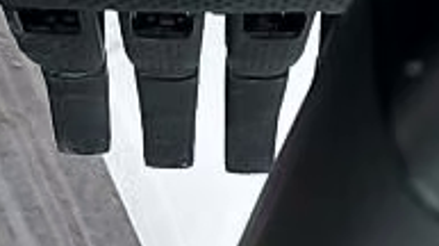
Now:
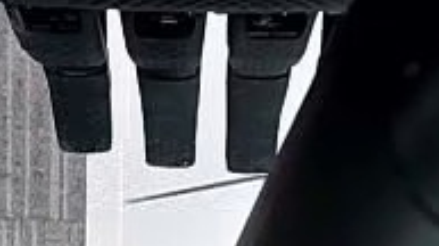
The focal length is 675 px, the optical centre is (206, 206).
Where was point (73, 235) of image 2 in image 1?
hidden
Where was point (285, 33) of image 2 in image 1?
on the gripper
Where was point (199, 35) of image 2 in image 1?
on the gripper
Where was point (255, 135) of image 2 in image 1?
on the gripper
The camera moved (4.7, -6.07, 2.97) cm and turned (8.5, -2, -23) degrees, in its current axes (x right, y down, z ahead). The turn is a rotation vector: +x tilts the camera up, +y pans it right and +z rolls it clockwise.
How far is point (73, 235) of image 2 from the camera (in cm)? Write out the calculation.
In image 1: hidden, so can't triangulate
Depth by eye ~ 65.8 cm
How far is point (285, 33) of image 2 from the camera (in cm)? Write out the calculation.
In image 1: it moves with the camera, so can't triangulate
Depth by eye ~ 11.0 cm
